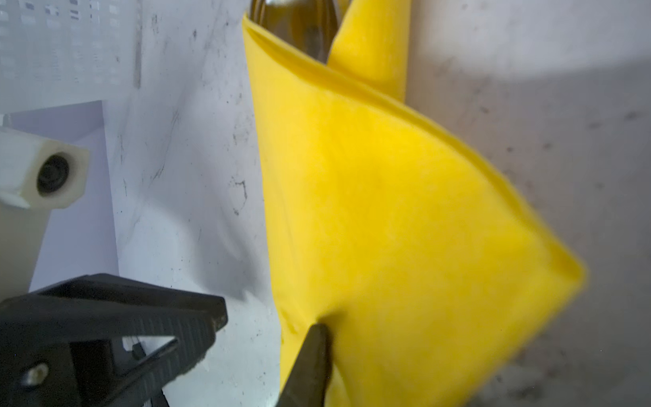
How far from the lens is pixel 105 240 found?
609 mm

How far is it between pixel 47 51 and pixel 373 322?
330mm

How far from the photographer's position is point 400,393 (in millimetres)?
73

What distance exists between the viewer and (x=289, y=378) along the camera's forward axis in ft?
0.24

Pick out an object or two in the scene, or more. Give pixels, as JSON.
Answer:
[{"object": "utensils", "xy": [297, 6]}]

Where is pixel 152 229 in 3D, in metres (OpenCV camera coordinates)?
(-0.200, 0.027, 0.325)

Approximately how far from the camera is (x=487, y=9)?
0.06m

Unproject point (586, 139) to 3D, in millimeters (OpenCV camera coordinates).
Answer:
(51, -12, 49)

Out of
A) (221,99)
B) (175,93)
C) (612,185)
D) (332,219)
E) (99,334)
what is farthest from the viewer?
(175,93)

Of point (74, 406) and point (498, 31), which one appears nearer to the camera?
point (498, 31)

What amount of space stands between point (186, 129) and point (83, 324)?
0.429 feet

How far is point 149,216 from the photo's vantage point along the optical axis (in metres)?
0.33

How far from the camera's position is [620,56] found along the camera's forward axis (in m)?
0.04

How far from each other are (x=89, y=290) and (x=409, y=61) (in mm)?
186

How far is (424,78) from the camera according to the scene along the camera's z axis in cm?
6.7

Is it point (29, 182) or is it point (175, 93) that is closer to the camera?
point (29, 182)

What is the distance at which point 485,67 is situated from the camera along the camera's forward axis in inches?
2.27

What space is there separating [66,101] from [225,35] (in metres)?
0.23
